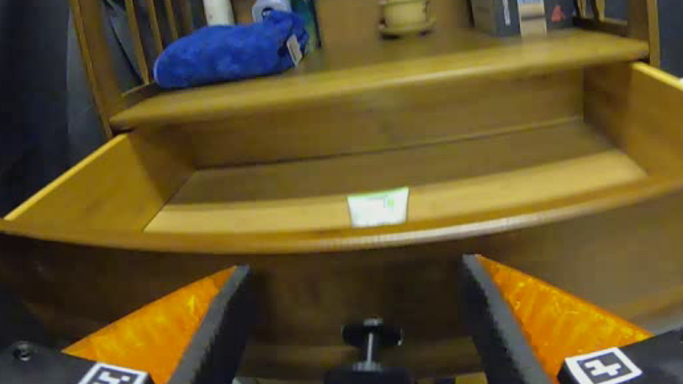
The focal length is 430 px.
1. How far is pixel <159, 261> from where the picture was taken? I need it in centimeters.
Around 16.9 centimeters.
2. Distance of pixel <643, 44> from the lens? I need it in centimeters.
Around 31.8 centimeters.
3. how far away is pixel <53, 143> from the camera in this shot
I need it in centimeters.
Around 94.7 centimeters.
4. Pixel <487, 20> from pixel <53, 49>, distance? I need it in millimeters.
Around 1041 millimeters.
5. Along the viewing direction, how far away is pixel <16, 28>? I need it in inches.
Around 30.1 inches.
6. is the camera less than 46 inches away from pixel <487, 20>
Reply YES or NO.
YES.
